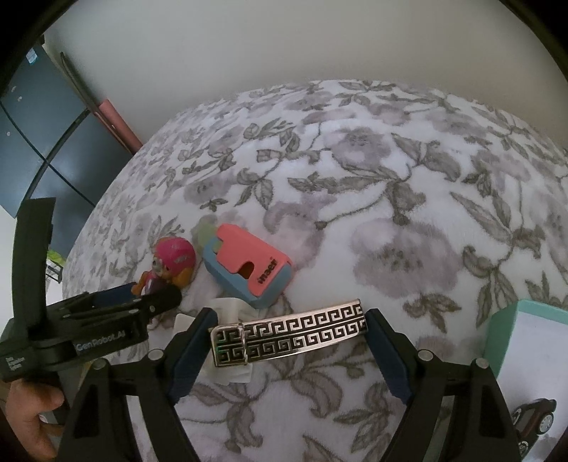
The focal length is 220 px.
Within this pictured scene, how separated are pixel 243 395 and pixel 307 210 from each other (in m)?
0.143

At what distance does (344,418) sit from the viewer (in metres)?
0.093

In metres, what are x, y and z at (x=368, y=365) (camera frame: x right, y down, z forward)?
(0.045, 0.064, 0.105)

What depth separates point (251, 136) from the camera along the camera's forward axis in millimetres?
267

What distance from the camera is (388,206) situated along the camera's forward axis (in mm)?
145

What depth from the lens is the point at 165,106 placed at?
64.4cm

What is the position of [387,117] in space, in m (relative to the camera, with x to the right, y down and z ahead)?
(0.112, -0.151, 0.195)

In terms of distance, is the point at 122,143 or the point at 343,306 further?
the point at 122,143

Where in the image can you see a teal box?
(525,338)

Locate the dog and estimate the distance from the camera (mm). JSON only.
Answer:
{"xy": [170, 263], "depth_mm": 159}

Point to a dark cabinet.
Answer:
(43, 142)

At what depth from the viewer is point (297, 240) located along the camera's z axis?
0.160 metres

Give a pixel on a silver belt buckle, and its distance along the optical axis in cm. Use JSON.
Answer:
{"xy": [291, 334], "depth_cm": 10.2}

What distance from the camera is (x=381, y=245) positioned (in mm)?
135

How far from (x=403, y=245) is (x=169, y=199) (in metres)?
0.281

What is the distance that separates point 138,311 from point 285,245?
0.113 meters

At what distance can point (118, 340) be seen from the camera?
0.304 ft

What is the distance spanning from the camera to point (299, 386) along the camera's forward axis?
0.364 ft

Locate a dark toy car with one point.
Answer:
(533, 423)

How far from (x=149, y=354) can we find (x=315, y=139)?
0.231m

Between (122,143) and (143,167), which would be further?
(122,143)
